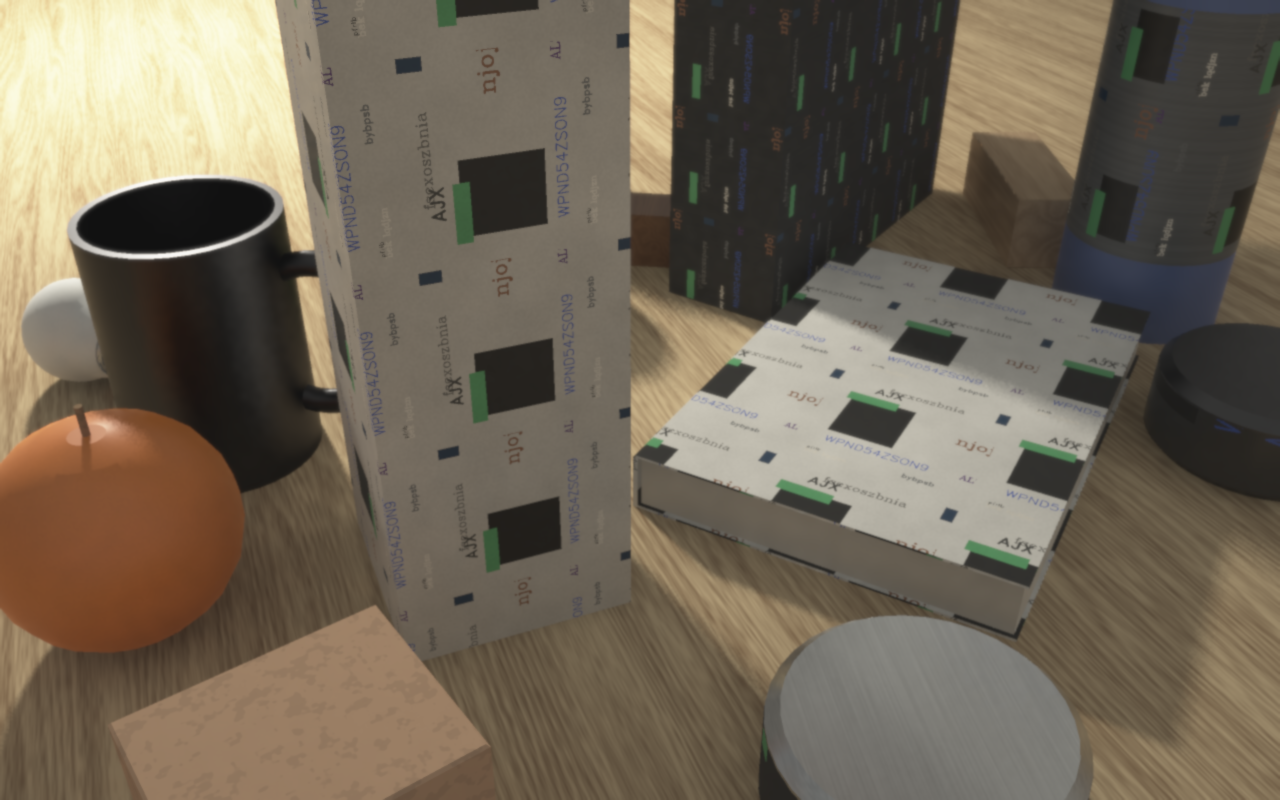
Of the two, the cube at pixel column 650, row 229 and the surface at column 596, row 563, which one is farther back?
The cube at pixel column 650, row 229

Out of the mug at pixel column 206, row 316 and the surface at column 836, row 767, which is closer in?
The surface at column 836, row 767

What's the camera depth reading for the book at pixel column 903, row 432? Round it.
17 in

